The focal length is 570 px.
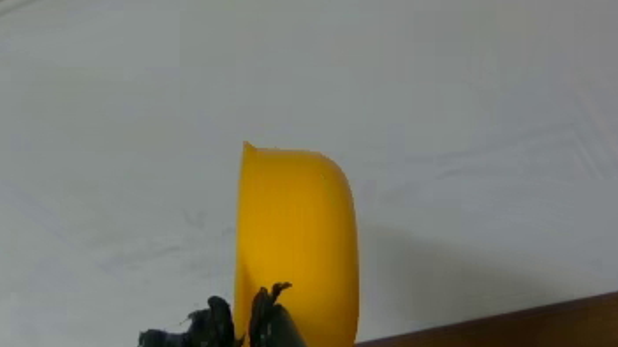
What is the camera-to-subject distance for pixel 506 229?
44.5 cm

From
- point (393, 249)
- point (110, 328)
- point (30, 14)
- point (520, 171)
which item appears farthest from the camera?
point (110, 328)

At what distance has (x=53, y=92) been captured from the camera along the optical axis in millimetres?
383

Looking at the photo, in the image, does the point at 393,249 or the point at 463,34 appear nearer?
the point at 463,34

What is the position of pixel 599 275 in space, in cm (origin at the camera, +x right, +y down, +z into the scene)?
(21.7, 7.7, 46.7)

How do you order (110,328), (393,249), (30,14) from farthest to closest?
(110,328), (393,249), (30,14)

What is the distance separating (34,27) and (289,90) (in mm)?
178

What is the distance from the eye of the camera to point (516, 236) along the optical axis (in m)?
0.448

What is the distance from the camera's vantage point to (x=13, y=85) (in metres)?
0.380

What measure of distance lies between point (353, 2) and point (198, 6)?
9.8 centimetres

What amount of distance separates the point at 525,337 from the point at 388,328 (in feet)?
0.336

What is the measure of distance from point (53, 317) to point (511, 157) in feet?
1.289

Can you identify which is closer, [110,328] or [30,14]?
[30,14]

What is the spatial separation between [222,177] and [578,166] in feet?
0.811

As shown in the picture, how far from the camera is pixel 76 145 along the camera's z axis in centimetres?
40.2

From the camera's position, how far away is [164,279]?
46.1cm

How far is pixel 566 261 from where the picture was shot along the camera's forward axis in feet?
1.510

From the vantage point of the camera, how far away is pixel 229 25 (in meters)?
0.365

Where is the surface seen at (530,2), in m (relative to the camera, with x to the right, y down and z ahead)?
(0.133, -0.104, 0.365)

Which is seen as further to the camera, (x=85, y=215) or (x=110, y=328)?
(x=110, y=328)

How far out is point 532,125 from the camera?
15.92 inches

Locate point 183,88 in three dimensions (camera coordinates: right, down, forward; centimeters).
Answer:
(-8.6, -5.8, 38.4)

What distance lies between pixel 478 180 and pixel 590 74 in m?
0.097
